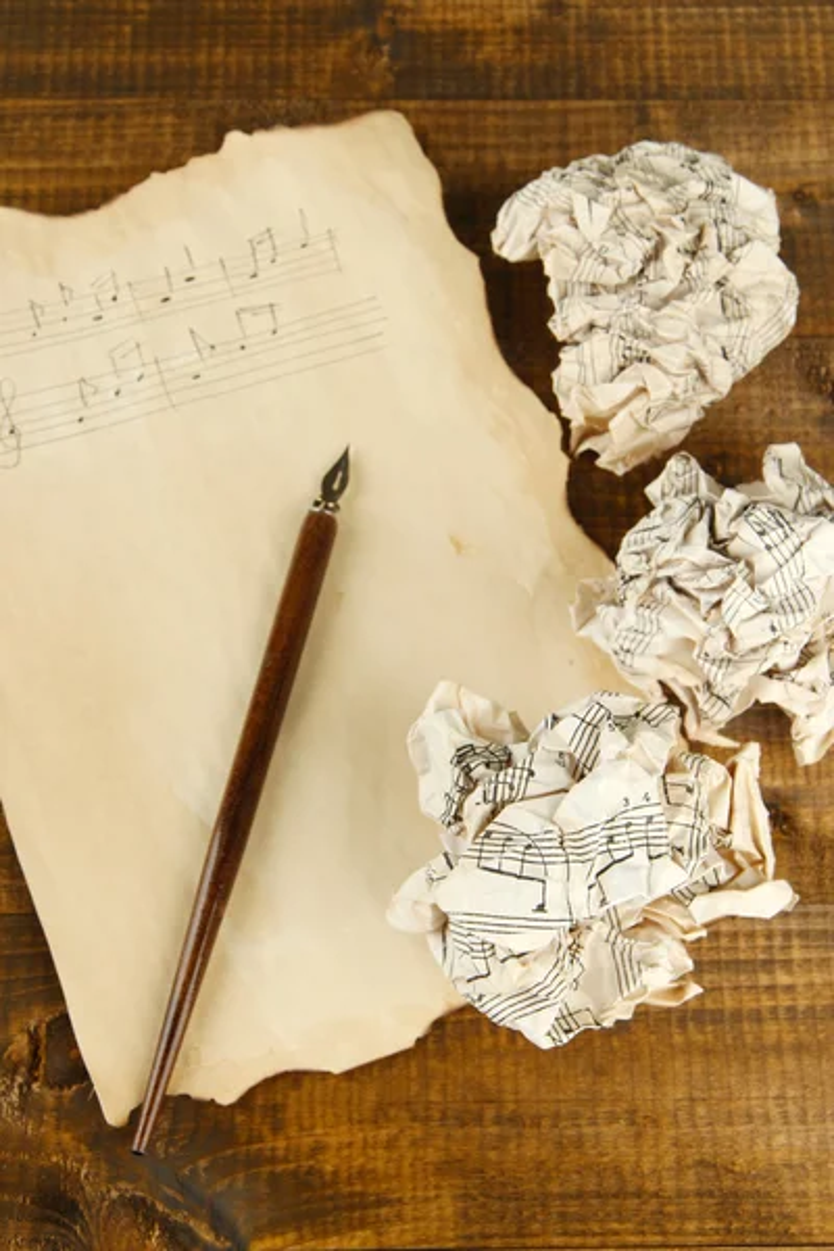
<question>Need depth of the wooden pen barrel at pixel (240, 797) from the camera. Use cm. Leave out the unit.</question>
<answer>40.9</answer>
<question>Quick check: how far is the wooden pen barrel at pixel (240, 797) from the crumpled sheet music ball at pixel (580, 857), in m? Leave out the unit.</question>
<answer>0.088</answer>
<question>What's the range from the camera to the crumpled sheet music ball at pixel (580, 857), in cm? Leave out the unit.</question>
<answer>37.0</answer>
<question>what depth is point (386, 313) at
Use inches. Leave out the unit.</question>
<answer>17.7</answer>
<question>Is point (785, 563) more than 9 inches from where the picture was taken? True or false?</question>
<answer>True</answer>
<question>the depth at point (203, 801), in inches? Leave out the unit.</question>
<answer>16.6</answer>
